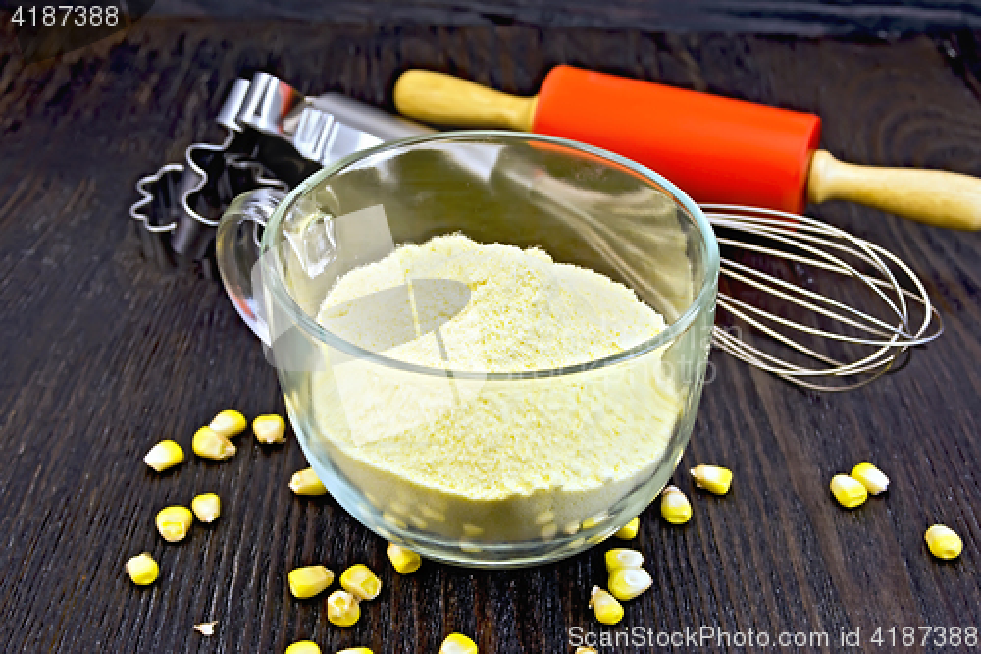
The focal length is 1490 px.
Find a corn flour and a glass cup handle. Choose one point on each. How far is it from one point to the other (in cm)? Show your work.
Corn flour: at (479, 419), depth ≈ 37.1 cm
Glass cup handle: at (246, 254), depth ≈ 44.1 cm
Difference across the image ≈ 8.2 cm
Depth difference = 44.1 − 37.1 = 7.0 cm
Straight-line distance = √(difference across the image² + depth difference²) = √(8.2² + 7.0²) = 10.8 cm
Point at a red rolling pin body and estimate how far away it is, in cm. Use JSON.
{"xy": [685, 136], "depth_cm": 55.0}
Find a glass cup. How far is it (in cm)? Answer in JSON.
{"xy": [450, 411], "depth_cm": 36.9}
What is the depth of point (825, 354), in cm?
49.7
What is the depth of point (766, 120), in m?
0.547
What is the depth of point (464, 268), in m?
0.423
